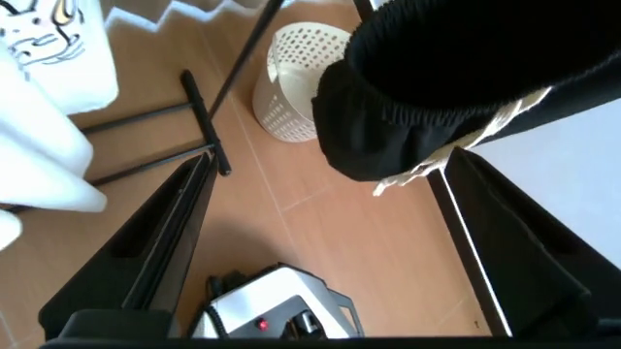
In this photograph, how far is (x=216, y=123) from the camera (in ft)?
3.891

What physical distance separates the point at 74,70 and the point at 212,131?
656mm

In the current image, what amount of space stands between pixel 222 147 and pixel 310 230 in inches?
18.61

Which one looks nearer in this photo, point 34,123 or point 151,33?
point 34,123

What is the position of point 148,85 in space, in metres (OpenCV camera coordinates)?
(-0.546, -0.299, 1.084)

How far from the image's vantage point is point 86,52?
0.470 metres

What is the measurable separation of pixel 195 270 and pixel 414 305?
39.06 inches

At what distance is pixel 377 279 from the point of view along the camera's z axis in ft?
4.500

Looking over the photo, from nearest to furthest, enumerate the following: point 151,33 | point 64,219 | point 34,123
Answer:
point 34,123, point 64,219, point 151,33

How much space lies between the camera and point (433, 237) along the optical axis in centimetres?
157.3

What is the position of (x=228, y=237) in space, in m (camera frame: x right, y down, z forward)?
(-0.281, 0.229, 1.120)

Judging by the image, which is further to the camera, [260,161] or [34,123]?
[260,161]

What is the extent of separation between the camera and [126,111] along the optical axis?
3.403 feet

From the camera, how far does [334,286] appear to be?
4.158 ft

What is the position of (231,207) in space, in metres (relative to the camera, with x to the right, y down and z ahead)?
(-0.276, 0.129, 1.146)

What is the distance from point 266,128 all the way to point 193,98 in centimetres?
28.4

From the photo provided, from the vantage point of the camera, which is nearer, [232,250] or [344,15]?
[232,250]

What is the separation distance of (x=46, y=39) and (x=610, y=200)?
1482 mm

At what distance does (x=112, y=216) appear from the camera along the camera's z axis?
98.1 centimetres

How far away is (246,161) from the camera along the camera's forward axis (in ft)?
3.963

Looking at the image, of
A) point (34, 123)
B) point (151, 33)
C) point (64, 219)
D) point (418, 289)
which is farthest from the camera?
point (418, 289)

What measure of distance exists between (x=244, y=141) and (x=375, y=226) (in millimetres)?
693

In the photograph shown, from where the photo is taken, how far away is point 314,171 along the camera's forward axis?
1.336 meters
